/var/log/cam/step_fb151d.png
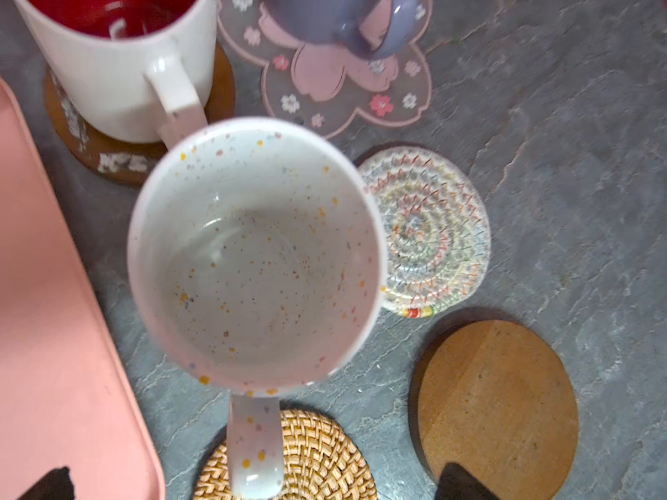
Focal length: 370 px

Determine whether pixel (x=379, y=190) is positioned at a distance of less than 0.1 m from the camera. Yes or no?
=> no
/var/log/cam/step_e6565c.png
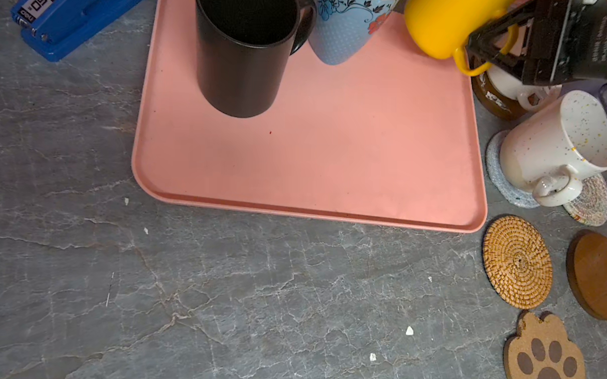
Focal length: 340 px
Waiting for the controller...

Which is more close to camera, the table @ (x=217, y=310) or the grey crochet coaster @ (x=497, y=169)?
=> the table
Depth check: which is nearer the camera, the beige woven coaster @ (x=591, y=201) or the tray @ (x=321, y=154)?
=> the tray
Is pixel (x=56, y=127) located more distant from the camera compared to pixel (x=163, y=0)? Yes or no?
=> no
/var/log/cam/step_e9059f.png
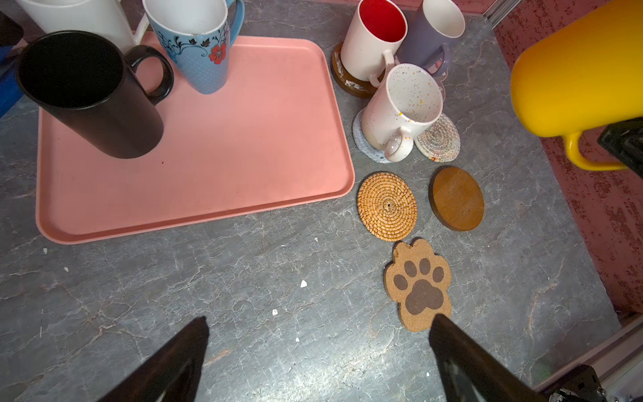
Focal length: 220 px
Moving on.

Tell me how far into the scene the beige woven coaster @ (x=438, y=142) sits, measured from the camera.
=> 0.426 m
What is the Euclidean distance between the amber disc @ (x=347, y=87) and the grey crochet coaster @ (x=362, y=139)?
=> 0.093 m
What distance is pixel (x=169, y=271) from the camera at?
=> 0.273 m
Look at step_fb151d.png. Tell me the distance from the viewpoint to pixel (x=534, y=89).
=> 0.322 m
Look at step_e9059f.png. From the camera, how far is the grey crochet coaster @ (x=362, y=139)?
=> 0.384 m
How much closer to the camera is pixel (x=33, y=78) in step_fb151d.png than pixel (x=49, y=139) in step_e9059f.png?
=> 0.073 m
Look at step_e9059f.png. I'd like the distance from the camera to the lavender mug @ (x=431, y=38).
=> 0.383 m
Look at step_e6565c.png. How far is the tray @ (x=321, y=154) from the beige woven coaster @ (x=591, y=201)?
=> 0.411 m
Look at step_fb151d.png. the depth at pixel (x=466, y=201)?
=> 0.276 m
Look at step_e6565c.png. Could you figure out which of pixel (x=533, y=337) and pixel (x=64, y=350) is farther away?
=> pixel (x=533, y=337)
